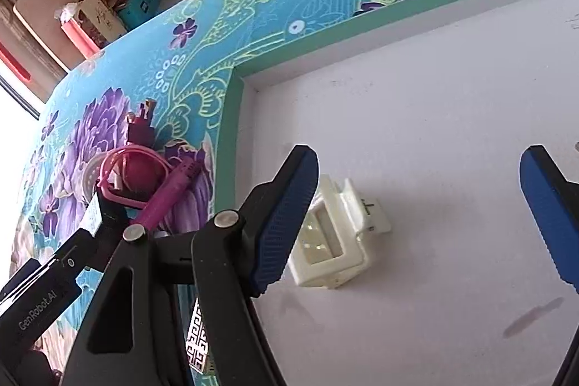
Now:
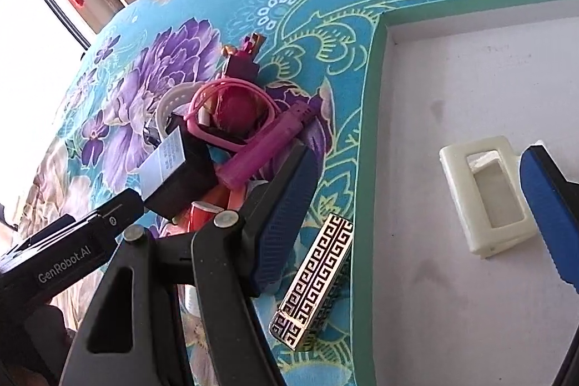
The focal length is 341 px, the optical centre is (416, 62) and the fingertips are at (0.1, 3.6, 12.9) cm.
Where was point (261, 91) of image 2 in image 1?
[153, 153]
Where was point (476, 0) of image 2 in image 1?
[324, 35]
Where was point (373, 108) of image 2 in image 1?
[227, 160]
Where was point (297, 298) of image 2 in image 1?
[196, 329]
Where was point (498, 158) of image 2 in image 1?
[322, 197]
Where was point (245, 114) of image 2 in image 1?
[146, 174]
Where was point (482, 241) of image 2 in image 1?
[306, 277]
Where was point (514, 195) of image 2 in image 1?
[335, 232]
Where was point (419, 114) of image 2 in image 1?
[273, 157]
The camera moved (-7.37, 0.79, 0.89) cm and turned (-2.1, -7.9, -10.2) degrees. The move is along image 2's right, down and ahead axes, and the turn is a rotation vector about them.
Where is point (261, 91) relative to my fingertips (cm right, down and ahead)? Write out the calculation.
Match in image 1: (153, 153)
Lens distortion: too large to triangulate
Depth by eye ≈ 21.2 cm
Right of the camera ≈ -10.5 cm
Down from the camera ≈ 2.0 cm
From the fingertips = (right, down, depth) - fingertips = (-10.5, 2.0, 21.2) - (0.1, 3.6, 12.9) = (-10.6, -1.6, 8.3) cm
If I closed now, would that point be between the fingertips? no
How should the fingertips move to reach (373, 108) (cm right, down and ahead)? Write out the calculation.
Match in image 1: (227, 160)
Lens distortion: too large to triangulate
Depth by eye ≈ 19.1 cm
Right of the camera = (x - centre x) · depth / focal length = (373 - 416) · 19.1 / 341 = -2.4 cm
Down from the camera = (y - centre y) · depth / focal length = (108 - 62) · 19.1 / 341 = 2.6 cm
From the fingertips = (right, down, depth) - fingertips = (-2.4, 2.6, 19.1) - (0.1, 3.6, 12.9) = (-2.5, -1.0, 6.2) cm
If I closed now, would that point be between the fingertips? no
